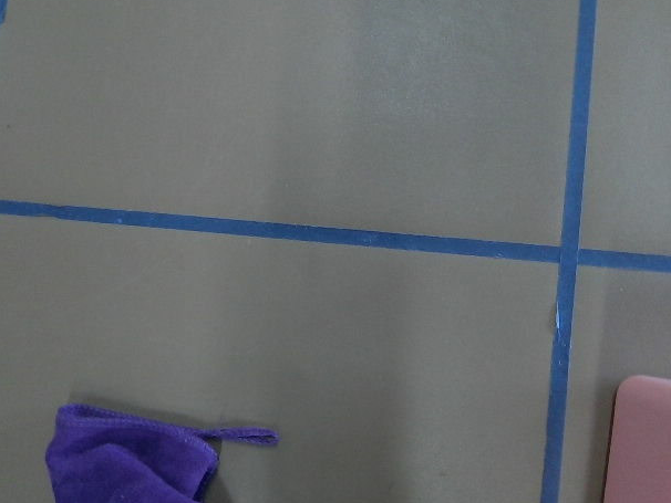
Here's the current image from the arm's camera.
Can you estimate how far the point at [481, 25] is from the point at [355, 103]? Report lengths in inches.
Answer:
about 3.6 inches
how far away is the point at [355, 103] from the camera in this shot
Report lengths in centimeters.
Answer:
about 33.0 centimeters
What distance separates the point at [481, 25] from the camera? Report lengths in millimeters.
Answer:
about 322 millimeters
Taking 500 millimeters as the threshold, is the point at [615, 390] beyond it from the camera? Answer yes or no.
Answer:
no
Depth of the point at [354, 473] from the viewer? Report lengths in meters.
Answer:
about 0.317 meters
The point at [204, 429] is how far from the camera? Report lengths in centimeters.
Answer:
about 33.2 centimeters
